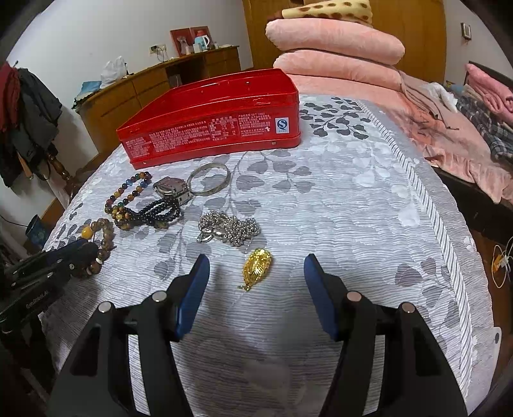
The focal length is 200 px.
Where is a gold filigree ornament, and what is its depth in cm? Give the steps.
Position in the image: (257, 265)
Edges: (245, 289), (265, 249)
Apparent size = √((265 - 245)² + (289 - 249)²) = 45 px
Real size ≈ 3.0 cm
Distance = focal length · real size / apparent size = 200 · 3.0 / 45 = 13.3 cm
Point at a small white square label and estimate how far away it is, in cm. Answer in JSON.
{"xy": [282, 122], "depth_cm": 20.2}
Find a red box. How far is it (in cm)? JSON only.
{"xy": [250, 110], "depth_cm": 19.2}
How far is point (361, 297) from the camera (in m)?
0.068
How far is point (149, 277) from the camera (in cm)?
13.2
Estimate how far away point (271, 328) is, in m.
0.101
